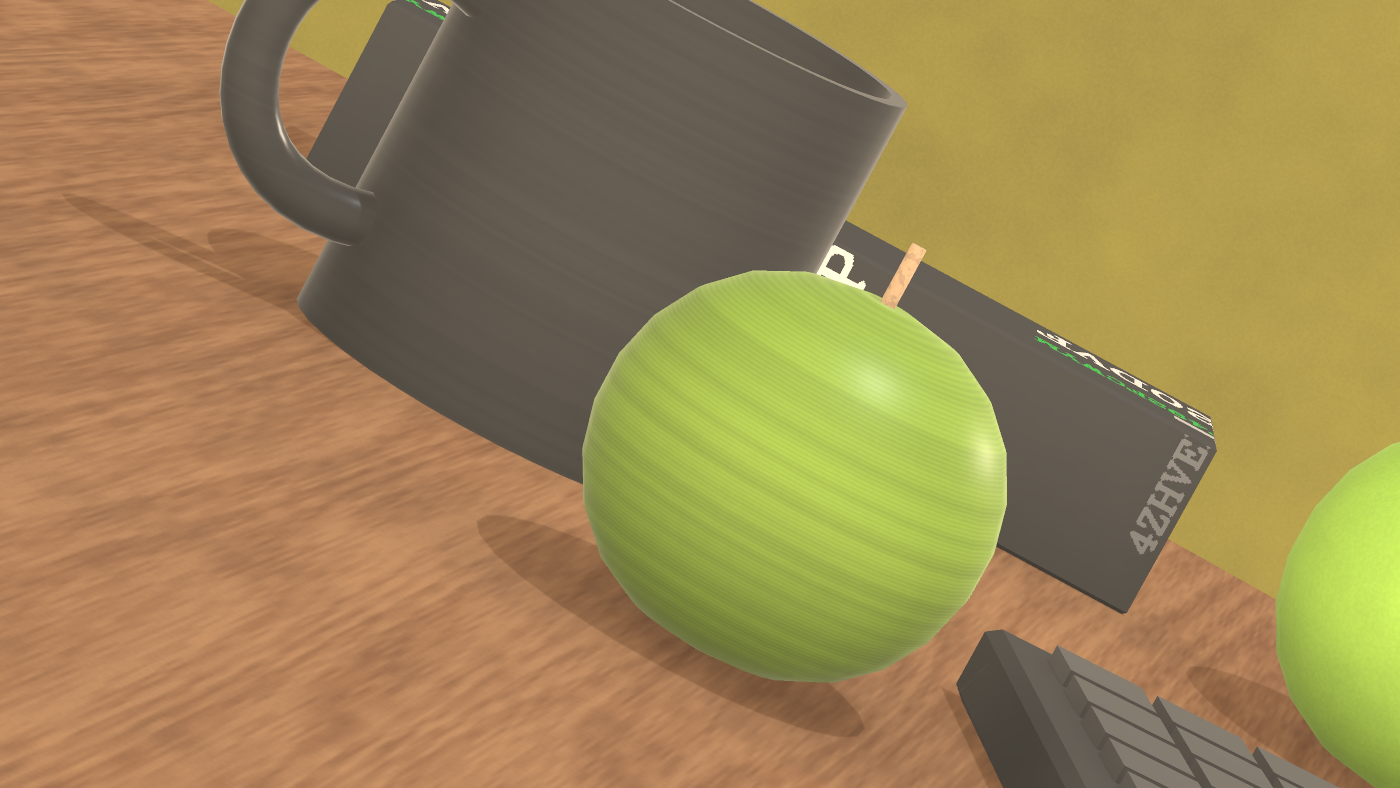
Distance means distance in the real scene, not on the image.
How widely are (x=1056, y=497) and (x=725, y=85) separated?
0.197 m

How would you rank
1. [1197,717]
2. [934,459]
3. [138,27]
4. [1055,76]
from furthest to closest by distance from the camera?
[1055,76] → [138,27] → [1197,717] → [934,459]

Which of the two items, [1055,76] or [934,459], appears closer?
[934,459]

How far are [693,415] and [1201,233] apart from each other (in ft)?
2.210

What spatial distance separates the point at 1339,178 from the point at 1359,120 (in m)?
0.016

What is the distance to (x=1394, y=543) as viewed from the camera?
1078mm

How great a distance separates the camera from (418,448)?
94.5cm

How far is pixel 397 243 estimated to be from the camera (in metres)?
0.989

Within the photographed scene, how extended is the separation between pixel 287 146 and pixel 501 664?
182 millimetres

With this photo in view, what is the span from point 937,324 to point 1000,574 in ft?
0.177

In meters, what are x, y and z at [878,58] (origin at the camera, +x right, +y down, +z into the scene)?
(0.047, -0.088, 1.550)

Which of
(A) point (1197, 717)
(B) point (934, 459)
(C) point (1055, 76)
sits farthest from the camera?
(C) point (1055, 76)

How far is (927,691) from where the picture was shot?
97.0 cm

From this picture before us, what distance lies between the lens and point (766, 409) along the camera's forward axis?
2.874 feet

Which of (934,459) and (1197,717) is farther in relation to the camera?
(1197,717)

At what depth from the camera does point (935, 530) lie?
0.883 m

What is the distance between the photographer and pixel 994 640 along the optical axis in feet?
3.183

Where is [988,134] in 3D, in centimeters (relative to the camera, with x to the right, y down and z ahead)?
(7.6, -6.8, 154.6)

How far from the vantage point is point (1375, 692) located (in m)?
1.078

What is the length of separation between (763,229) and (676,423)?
0.110 meters

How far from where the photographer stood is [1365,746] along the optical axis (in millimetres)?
1086

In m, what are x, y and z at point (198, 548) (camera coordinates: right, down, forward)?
(-0.068, 0.021, 0.800)

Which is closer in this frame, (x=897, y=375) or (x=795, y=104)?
(x=897, y=375)
